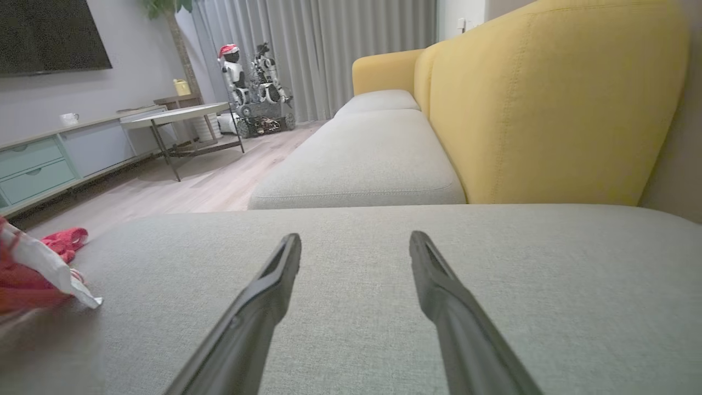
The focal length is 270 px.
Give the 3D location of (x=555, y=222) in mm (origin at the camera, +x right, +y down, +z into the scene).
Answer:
(289, 4, 376)

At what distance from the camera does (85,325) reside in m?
0.298

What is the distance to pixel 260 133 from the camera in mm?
3251

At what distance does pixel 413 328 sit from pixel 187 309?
0.245 m

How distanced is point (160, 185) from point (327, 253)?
2.176 meters

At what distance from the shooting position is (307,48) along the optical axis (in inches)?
132.50

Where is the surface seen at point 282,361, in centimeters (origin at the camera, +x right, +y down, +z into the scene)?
(-6.0, 12.3, 23.3)

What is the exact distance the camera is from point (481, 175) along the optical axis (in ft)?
1.907

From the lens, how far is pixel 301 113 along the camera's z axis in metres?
3.763

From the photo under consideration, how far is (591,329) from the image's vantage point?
0.737ft

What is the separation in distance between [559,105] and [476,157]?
7.09 inches

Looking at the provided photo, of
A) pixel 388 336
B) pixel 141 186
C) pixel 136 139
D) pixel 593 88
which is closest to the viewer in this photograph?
pixel 388 336

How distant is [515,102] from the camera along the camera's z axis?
18.26 inches

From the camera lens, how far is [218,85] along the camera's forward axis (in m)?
3.708

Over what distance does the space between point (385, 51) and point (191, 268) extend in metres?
3.663

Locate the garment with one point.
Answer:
(32,274)

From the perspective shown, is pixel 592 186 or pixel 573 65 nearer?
pixel 573 65

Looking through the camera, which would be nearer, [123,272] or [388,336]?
[388,336]
